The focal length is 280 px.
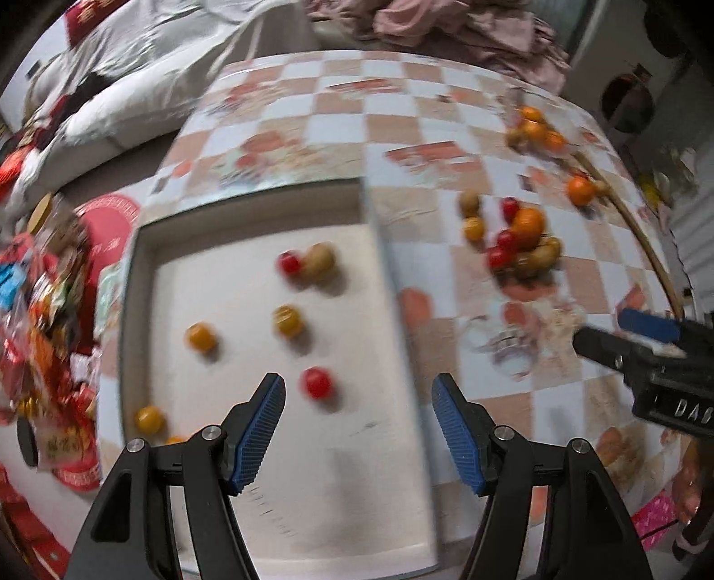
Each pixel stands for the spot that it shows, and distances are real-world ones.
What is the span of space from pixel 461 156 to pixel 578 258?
0.563 feet

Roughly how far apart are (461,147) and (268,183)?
21.8cm

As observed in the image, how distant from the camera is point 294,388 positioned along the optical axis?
178mm

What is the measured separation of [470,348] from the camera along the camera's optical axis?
0.643ft

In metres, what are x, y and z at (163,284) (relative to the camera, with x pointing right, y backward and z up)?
(-0.173, -0.206, 0.007)

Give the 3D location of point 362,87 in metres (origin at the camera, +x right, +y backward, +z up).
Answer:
(0.008, -0.324, 0.293)

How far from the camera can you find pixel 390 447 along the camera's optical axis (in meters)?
0.165

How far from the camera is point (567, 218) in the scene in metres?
0.250

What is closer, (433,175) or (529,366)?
(529,366)

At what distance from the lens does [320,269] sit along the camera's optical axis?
0.629 feet

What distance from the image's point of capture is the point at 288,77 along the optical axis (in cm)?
33.9

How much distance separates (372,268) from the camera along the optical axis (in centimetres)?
21.5

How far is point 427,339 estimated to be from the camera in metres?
0.198

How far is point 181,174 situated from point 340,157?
189 mm

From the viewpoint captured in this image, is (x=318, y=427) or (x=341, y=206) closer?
(x=318, y=427)

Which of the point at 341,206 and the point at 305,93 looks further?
the point at 305,93

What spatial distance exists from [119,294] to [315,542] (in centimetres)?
28.3

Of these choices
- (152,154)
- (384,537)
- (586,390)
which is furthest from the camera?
(152,154)

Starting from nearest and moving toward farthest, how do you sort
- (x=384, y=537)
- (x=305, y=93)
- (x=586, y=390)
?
(x=384, y=537)
(x=586, y=390)
(x=305, y=93)

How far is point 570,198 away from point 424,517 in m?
0.370

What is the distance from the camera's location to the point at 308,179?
0.251m

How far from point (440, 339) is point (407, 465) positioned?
3.74 inches

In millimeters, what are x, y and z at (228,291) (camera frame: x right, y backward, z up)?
(-101, -204, 0)
